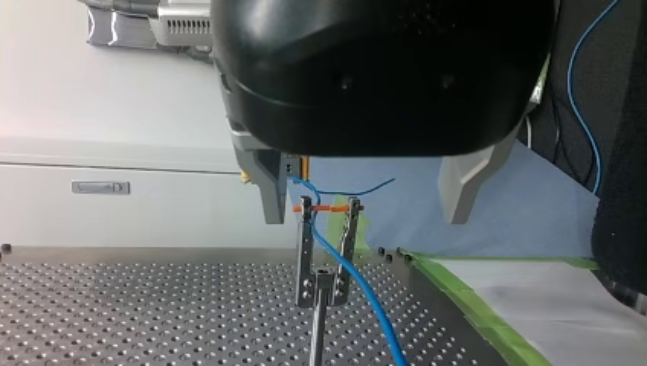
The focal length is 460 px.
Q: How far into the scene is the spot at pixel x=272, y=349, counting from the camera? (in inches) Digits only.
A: 16.1
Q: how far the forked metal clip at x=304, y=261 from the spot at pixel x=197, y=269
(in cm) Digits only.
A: 35.1
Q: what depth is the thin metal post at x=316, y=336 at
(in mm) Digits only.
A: 272
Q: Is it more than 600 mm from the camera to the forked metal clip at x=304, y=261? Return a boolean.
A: false
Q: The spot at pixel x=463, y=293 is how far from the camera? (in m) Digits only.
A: 0.577
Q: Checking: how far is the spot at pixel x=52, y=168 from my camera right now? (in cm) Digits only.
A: 99.2
